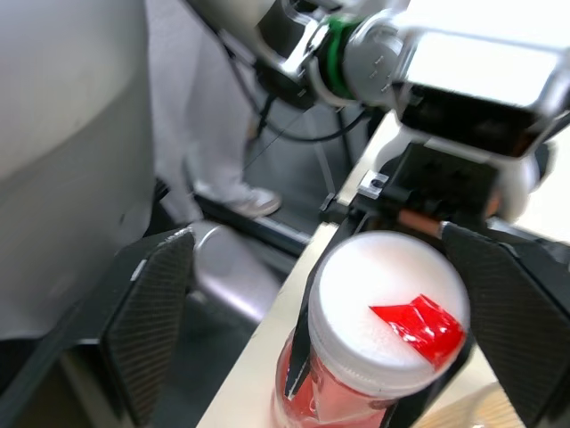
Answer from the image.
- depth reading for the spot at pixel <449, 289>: 9cm
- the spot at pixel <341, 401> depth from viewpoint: 10cm
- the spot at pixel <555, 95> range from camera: 8cm
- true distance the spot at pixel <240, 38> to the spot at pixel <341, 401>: 29cm
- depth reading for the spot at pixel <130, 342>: 7cm
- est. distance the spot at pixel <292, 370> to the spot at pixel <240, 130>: 89cm
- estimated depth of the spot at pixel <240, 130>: 96cm
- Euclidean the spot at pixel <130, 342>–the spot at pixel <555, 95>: 11cm
